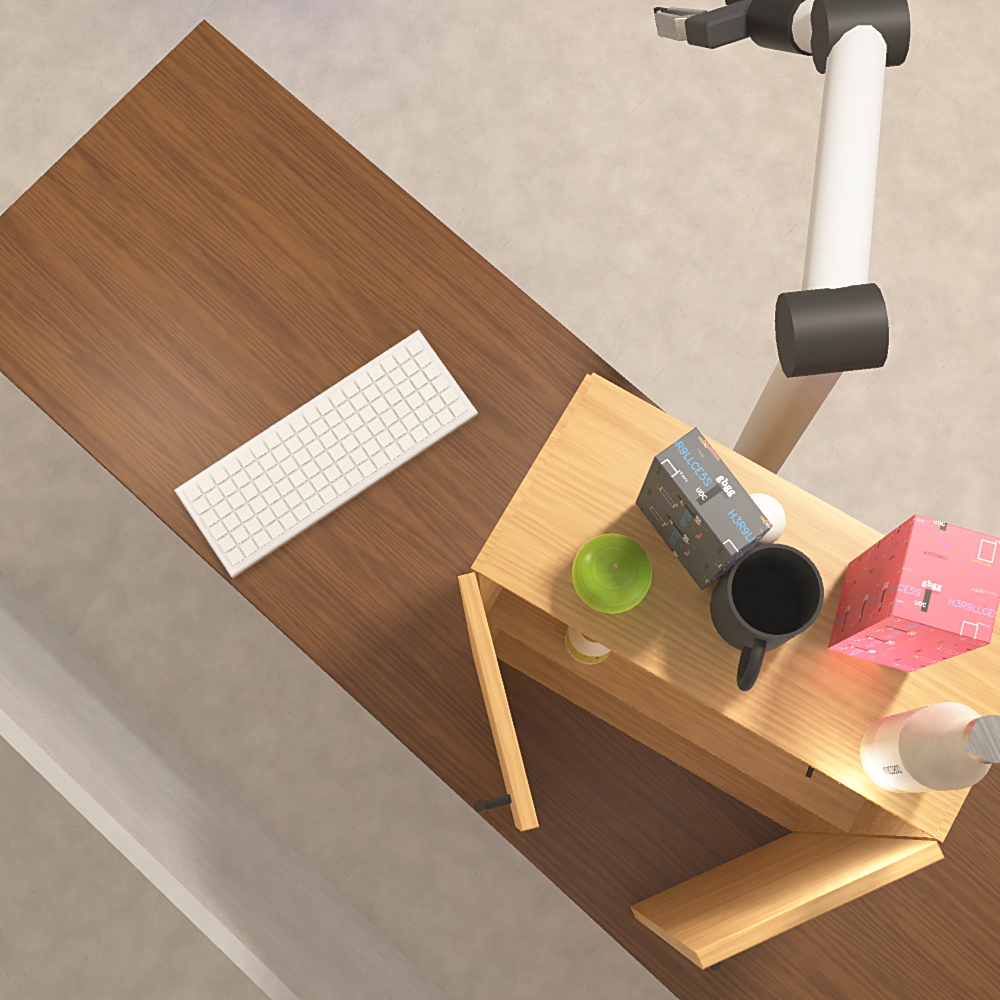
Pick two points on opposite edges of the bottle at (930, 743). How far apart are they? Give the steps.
True span ≈ 5.8 cm
Edges: (928, 705), (933, 791)
Apparent span = √((933 − 928)² + (791 − 705)²) = 86 px
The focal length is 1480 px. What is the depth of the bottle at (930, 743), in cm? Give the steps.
Distance from the camera = focal length × true span / apparent span = 1480 × 5.8 / 86 = 99.8 cm
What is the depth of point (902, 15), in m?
1.32
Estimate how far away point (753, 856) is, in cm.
164.3
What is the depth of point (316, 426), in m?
1.80
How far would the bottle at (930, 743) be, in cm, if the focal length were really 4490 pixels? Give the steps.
Distance from the camera = focal length × true span / apparent span = 4490 × 5.8 / 86 = 302.8 cm
